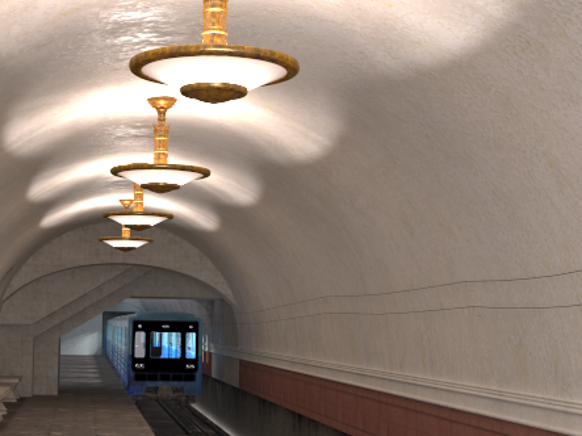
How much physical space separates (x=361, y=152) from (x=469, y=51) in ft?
11.7

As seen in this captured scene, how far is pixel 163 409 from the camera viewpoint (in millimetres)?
38925

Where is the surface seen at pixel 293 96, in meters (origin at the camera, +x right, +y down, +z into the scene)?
(0.02, -1.10, 10.57)

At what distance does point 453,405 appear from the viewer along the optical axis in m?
11.4

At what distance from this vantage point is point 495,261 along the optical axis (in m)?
9.76

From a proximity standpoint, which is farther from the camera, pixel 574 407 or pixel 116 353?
pixel 116 353

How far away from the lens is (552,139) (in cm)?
767

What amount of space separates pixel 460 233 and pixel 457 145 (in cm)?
139

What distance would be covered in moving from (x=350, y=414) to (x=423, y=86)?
8064 millimetres

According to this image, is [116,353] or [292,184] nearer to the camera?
[292,184]

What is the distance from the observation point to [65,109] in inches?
442

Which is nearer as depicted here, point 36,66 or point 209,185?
point 36,66

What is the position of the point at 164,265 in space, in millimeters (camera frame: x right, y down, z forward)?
(-2824, 1072, 25902)

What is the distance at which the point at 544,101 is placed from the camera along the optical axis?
738 centimetres

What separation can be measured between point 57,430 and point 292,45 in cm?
1134

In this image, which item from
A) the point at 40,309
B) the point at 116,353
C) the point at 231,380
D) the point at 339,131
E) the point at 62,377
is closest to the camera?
the point at 339,131

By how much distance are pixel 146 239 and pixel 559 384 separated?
503 inches

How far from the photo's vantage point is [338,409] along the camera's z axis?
16486mm

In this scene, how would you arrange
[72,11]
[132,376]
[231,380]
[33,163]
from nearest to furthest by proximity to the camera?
[72,11] → [33,163] → [231,380] → [132,376]

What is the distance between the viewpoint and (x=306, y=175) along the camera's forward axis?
522 inches

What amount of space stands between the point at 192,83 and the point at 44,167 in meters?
8.00

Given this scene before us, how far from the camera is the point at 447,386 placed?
11601 millimetres

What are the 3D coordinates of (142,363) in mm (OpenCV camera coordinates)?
(-4248, 4152, 33032)
